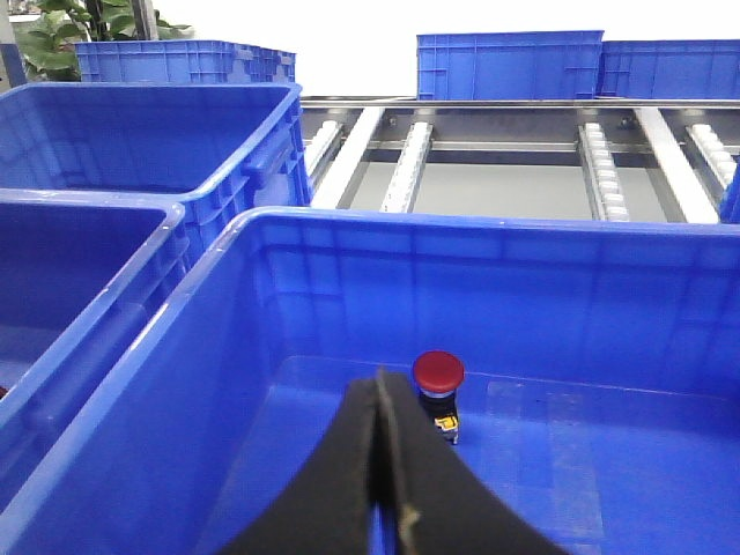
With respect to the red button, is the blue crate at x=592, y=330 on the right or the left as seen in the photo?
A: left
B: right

B

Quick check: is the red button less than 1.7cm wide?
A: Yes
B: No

B

